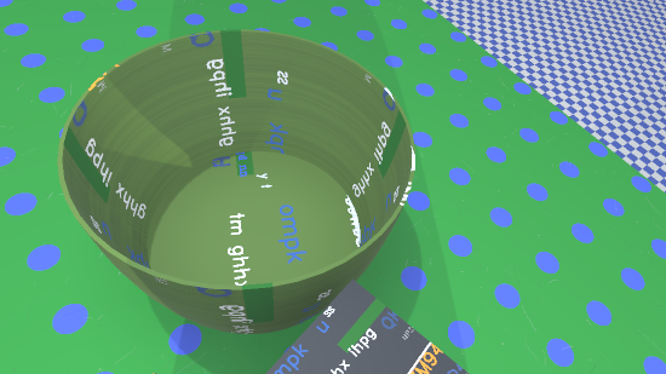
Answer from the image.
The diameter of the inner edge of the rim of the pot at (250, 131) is 144 mm.
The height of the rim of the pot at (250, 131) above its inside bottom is 82 mm.
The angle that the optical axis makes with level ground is 53 degrees.
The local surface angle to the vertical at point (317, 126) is 10 degrees.
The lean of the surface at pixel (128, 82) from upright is 2 degrees.
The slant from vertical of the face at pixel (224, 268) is 90 degrees.
